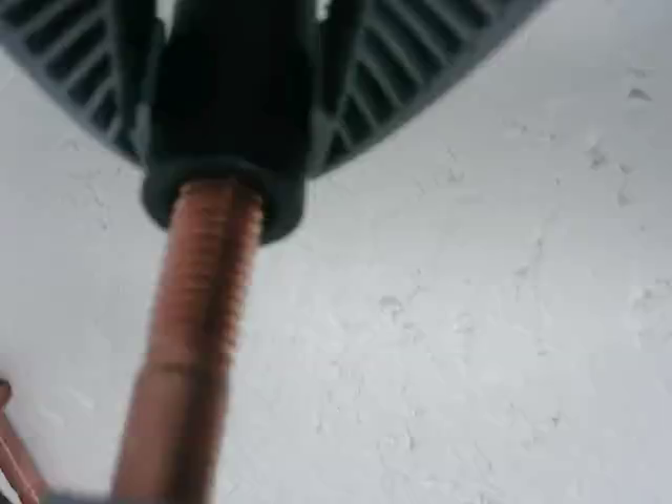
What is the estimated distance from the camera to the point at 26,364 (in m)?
0.229

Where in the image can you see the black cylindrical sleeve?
(226, 95)
